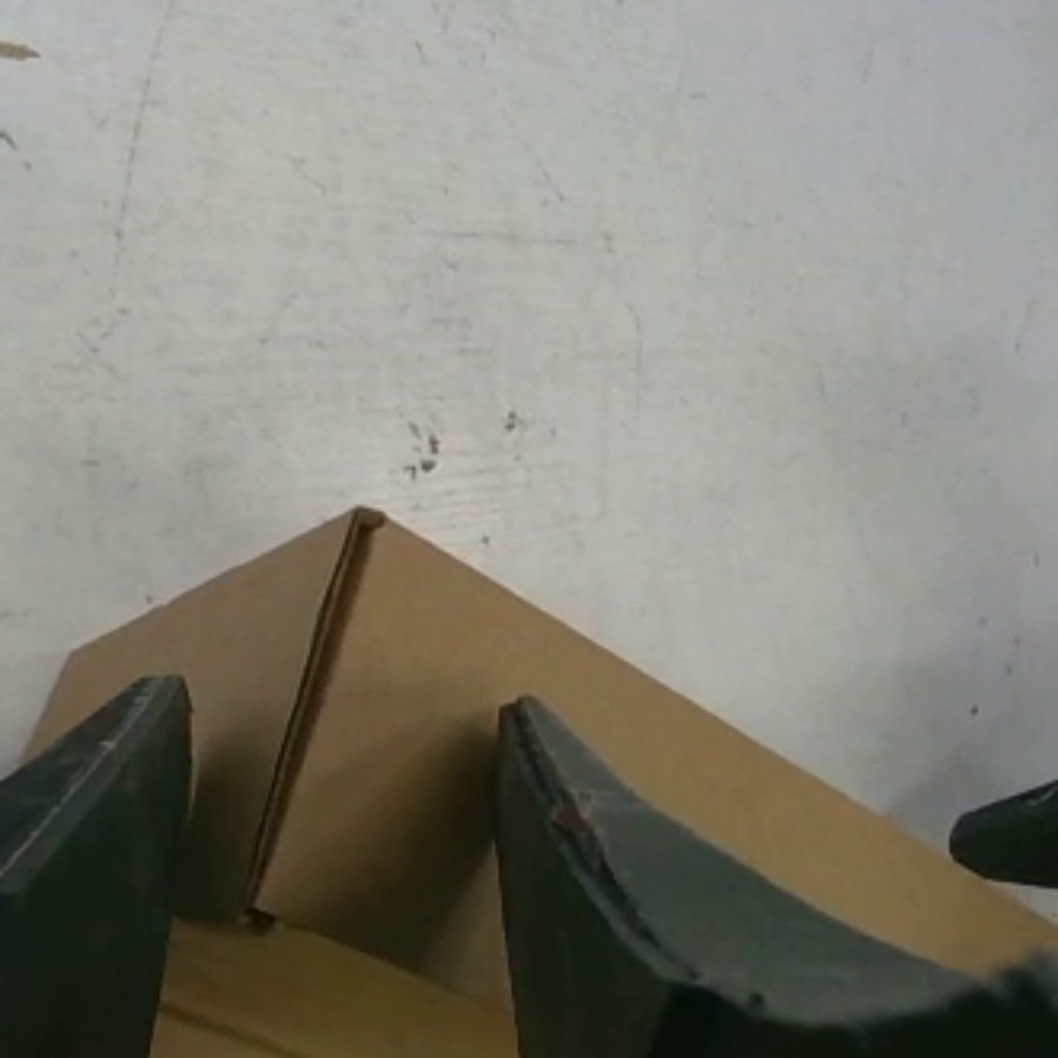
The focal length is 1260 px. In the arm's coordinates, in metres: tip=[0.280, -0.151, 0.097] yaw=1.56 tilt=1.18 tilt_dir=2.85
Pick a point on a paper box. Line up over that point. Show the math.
Paper box: at (356, 656)
Where the gripper would land: (337, 718)
Error right in the image ≈ -0.001 m
Error up in the image ≈ 0.007 m
Image right, in the arm's axes = (cos(yaw), sin(yaw)) = (cos(1.56), sin(1.56)) = (0.011, 1.000)
Image up, in the arm's axes = (-sin(yaw), cos(yaw)) = (-1.000, 0.011)
Move = error right × image right + error up × image up = -0.001 × (0.011, 1.000) + 0.007 × (-1.000, 0.011) = (-0.007, -0.001) m
Target = tip + move = (0.280, -0.151) + (-0.007, -0.001) = (0.273, -0.152) m
Length of the move = √((-0.007)² + (-0.001)²) = 0.007 m
Lined up already (within 0.02 m)? 0.007 < 0.02, so yes
